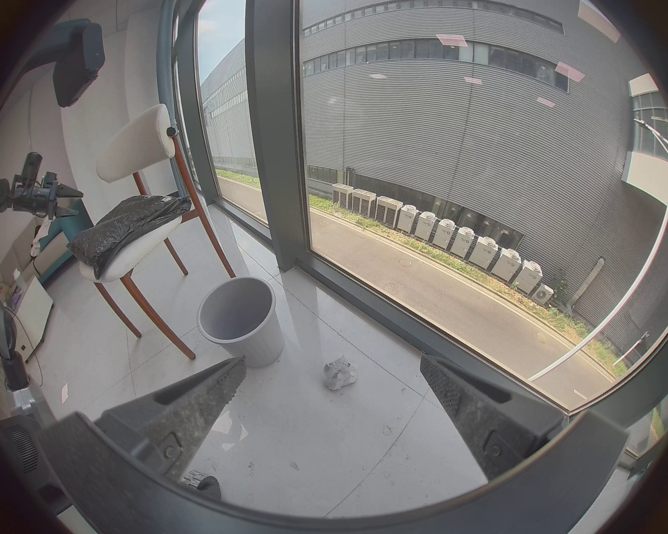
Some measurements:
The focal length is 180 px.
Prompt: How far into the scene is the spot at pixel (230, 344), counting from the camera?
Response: 0.384 m.

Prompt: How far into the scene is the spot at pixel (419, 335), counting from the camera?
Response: 0.584 m.

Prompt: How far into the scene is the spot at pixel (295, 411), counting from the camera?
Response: 0.452 m.

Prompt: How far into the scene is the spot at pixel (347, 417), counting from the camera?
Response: 0.442 m.

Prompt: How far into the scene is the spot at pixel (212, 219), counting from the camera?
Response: 1.414 m.

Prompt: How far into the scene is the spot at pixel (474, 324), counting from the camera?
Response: 0.504 m.

